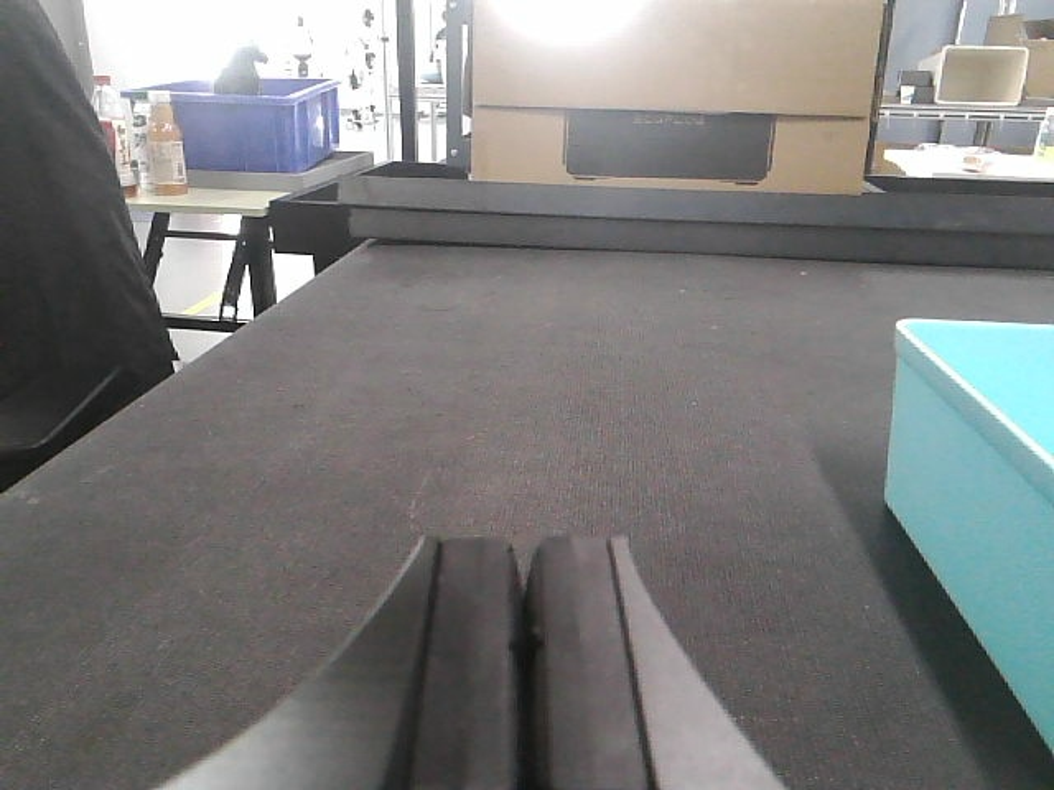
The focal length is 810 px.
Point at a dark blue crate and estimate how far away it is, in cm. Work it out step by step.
Pixel: (249, 124)
Edges: (232, 94), (232, 170)
Apparent size = 170 - 94 = 76 px
Real size ≈ 12.7 cm
Distance = focal length * real size / apparent size = 810 * 12.7 / 76 = 135.4 cm
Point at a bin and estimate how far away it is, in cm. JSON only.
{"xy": [975, 496], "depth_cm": 34.2}
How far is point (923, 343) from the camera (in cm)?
39.6
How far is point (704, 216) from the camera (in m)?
0.966
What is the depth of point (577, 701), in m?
0.079
